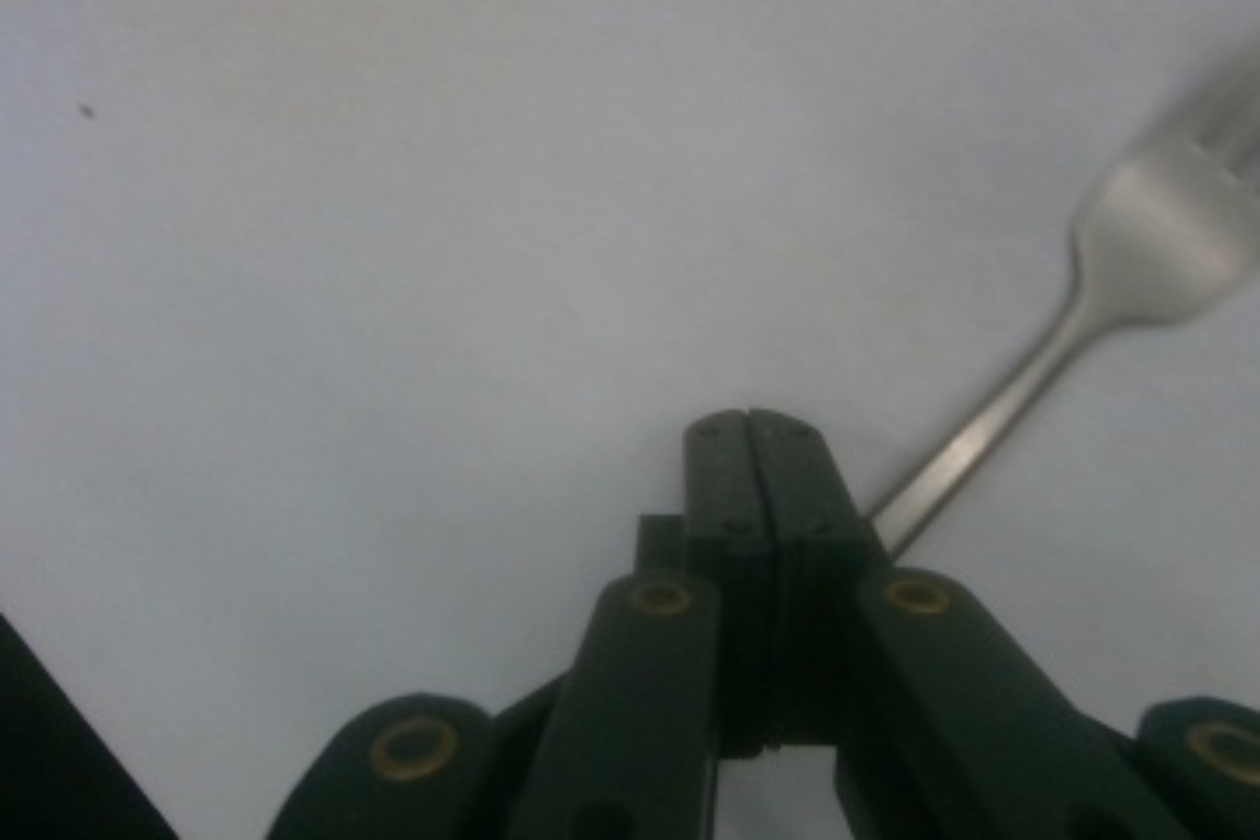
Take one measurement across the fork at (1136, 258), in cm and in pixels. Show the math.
Actual size ~ 2.2 cm
Endpoints: (1085, 199), (1186, 316)
Size in pixels = sqrt((1186 - 1085)**2 + (316 - 199)**2) = 155 px
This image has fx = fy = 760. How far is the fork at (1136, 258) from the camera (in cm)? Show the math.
Depth = focal length * actual size / size in pixels = 760 * 2.2 / 155 = 10.8 cm
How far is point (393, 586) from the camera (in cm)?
11.4
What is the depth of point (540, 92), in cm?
11.9
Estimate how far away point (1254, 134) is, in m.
0.112
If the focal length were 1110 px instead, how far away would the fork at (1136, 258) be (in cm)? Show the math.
Depth = focal length * actual size / size in pixels = 1110 * 2.2 / 155 = 15.8 cm
